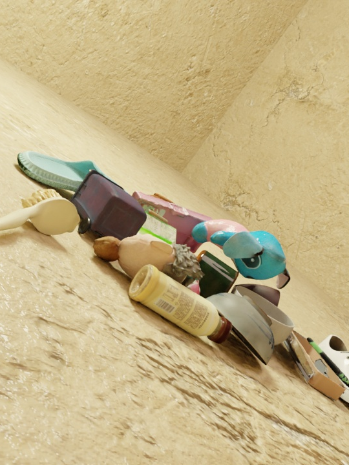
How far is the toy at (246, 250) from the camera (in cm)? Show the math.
Opposite edges: (191, 235), (285, 263)
Actual span ~ 19.5 cm
Span in pixels = sqrt((285 - 191)**2 + (263 - 235)**2) = 98 px
Focal length ~ 590 px
Depth = focal length * actual span / span in pixels = 590 * 19.5 / 98 = 117.4 cm
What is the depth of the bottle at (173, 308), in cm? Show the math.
Opposite edges: (133, 277), (227, 337)
Actual span ~ 16.5 cm
Span in pixels = sqrt((227 - 133)**2 + (337 - 277)**2) = 112 px
Depth = focal length * actual span / span in pixels = 590 * 16.5 / 112 = 86.9 cm
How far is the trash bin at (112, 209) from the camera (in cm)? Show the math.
Opposite edges: (74, 192), (136, 234)
Actual span ~ 13.1 cm
Span in pixels = sqrt((136 - 74)**2 + (234 - 192)**2) = 75 px
Depth = focal length * actual span / span in pixels = 590 * 13.1 / 75 = 103.1 cm
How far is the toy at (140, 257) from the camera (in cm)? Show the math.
Opposite edges: (94, 250), (199, 263)
Actual span ~ 16.3 cm
Span in pixels = sqrt((199 - 94)**2 + (263 - 250)**2) = 106 px
Depth = focal length * actual span / span in pixels = 590 * 16.3 / 106 = 90.7 cm
